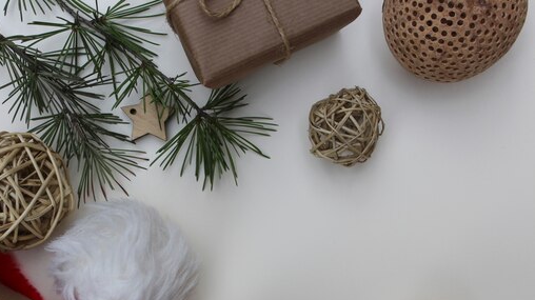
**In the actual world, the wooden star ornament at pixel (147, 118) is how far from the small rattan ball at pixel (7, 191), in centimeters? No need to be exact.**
9 cm

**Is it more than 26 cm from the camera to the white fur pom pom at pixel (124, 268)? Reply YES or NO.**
YES

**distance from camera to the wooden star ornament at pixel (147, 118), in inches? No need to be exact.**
23 in

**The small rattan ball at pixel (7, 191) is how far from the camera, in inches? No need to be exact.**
21 in

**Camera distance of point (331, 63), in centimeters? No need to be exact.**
59 cm

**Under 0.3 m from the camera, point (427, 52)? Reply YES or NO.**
NO

